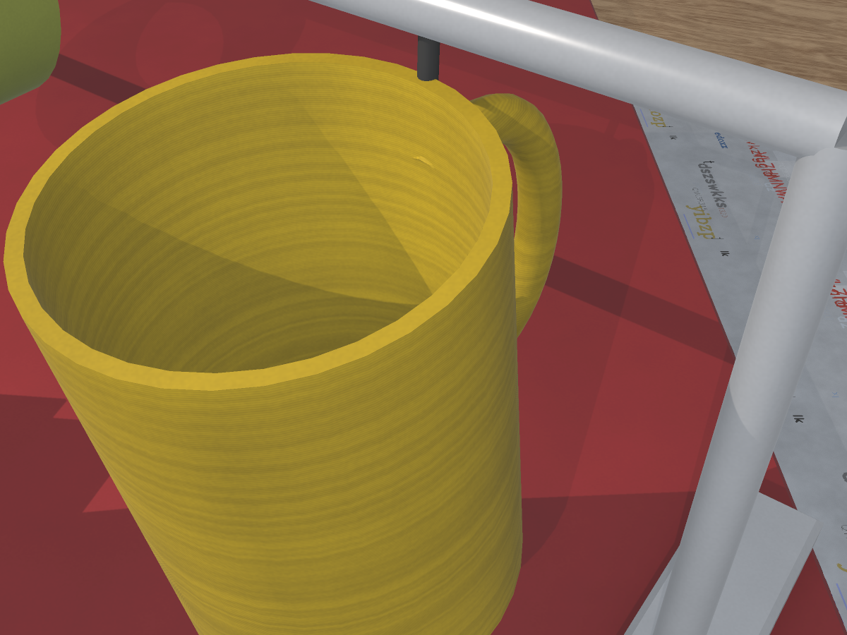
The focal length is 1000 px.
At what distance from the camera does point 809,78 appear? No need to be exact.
Relative to the camera, point 809,78 sits at a depth of 205 centimetres.
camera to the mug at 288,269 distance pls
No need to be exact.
Measured from the camera, the mug at 288,269 is 22 centimetres away.
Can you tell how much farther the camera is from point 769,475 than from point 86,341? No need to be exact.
The extra depth of point 769,475 over point 86,341 is 13 centimetres.
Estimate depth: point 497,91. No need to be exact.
The range from the camera to point 497,91 is 50 centimetres.
